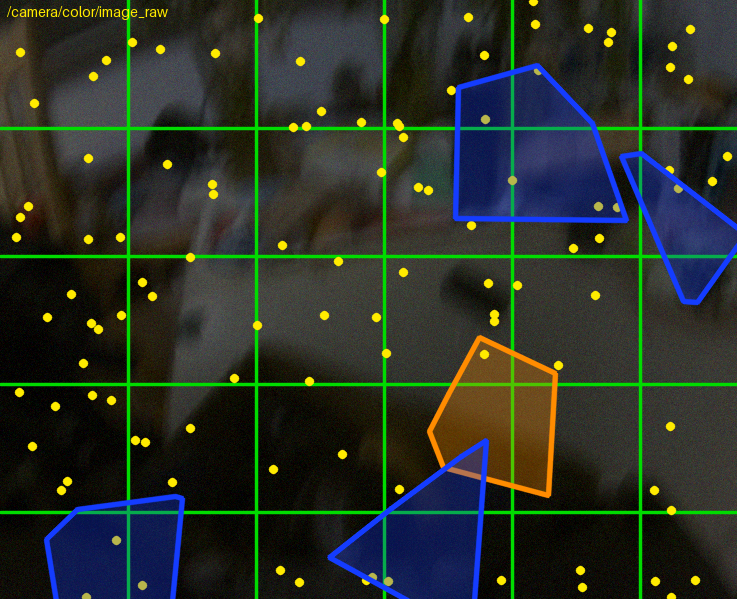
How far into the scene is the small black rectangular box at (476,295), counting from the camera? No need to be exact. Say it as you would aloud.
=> Four hundred ten millimetres.
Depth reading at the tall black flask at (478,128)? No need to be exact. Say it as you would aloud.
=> Four hundred eighty-six millimetres.
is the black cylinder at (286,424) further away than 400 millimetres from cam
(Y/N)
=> N.
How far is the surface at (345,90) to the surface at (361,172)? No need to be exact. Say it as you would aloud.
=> Five hundred thirty-one millimetres.
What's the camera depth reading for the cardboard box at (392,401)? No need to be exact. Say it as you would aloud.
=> Two hundred fifty millimetres.
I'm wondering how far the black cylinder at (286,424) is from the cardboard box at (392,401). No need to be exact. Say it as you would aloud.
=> Sixty-six millimetres.
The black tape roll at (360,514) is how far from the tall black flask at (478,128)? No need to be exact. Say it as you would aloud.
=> Four hundred sixty-one millimetres.
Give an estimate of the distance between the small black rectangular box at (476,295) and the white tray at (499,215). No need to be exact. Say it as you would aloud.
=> One hundred eighty-six millimetres.
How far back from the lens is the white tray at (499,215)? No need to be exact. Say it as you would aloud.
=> Five hundred forty-three millimetres.
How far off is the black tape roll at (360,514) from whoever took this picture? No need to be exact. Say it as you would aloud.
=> One hundred eighty-three millimetres.
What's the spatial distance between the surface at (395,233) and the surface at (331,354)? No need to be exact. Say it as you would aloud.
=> One hundred eighty-six millimetres.
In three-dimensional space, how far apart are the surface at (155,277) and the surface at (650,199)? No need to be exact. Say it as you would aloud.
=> Nine hundred forty-one millimetres.
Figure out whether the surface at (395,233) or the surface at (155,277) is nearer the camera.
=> The surface at (395,233).
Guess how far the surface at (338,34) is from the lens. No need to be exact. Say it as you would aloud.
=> Nine hundred forty-four millimetres.
